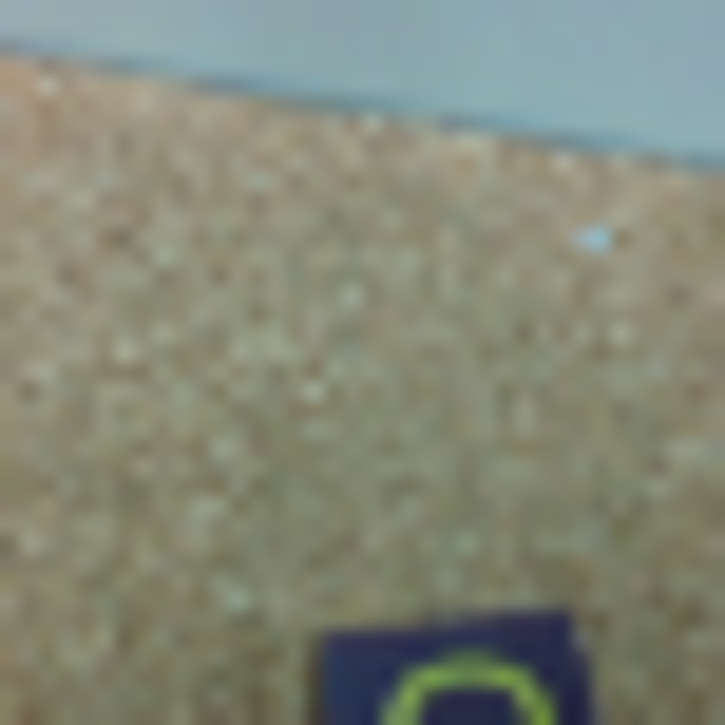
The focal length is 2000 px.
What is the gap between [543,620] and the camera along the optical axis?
0.879 feet

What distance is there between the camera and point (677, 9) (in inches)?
14.87

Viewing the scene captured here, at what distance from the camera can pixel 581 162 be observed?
36.4cm

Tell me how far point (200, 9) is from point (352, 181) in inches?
1.82

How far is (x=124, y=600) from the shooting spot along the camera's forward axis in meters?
0.305

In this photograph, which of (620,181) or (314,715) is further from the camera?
(620,181)

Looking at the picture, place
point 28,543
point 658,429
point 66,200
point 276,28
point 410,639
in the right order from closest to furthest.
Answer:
point 410,639, point 28,543, point 658,429, point 66,200, point 276,28

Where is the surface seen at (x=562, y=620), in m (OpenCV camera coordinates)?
(0.027, 0.035, 0.268)

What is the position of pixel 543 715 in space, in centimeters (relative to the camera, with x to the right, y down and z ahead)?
(2.4, 4.6, 25.9)

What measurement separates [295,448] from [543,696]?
0.257ft

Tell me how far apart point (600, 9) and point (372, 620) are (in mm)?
134

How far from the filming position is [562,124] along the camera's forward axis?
370mm

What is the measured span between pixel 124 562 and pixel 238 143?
0.089 meters

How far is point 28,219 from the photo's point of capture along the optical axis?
13.75 inches

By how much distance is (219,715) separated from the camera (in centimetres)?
29.4

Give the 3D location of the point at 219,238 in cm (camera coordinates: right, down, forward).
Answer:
(-2.5, -2.1, 34.9)

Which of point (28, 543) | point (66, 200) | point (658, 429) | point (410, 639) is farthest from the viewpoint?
point (66, 200)

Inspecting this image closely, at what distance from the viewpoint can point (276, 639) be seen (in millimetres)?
302

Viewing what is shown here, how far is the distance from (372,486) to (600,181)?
78 mm

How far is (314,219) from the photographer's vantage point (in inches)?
13.90

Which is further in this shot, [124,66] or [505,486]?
[124,66]

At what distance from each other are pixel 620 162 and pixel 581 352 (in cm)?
4.4
